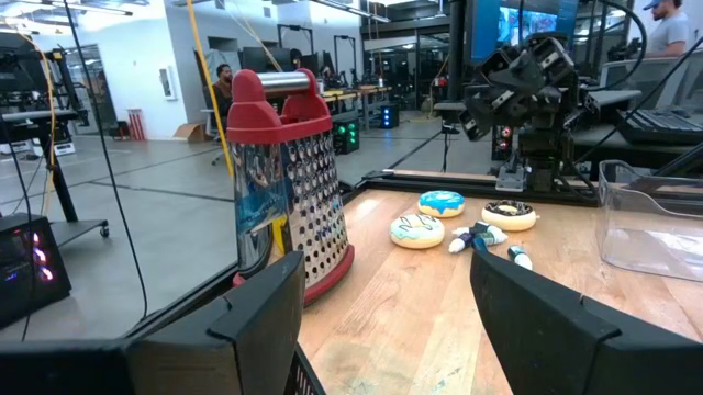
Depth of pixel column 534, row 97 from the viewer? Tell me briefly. Pixel column 534, row 97 sits 0.516 m from the camera.
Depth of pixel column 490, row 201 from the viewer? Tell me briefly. Pixel column 490, row 201 sits 0.707 m from the camera.
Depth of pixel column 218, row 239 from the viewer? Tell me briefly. Pixel column 218, row 239 sits 2.627 m from the camera.
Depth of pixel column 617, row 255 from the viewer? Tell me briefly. Pixel column 617, row 255 sits 0.459 m from the camera.
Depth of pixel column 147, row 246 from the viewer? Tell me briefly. Pixel column 147, row 246 sits 2.584 m from the camera.
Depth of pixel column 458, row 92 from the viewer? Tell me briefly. Pixel column 458, row 92 sits 1.230 m from the camera.
